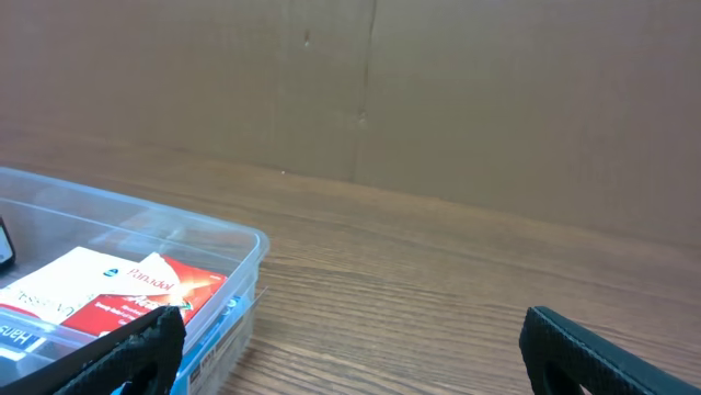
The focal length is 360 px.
Along the gripper's pointing direction, how far is the fingertip plane from the container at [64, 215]? Reply in plain English.
=> For the fingertips to be even with the container, the arm must advance 22.5 cm.
Is the container on the gripper's right or left side? Reply in plain English.
=> In this image, the container sits on the gripper's left.
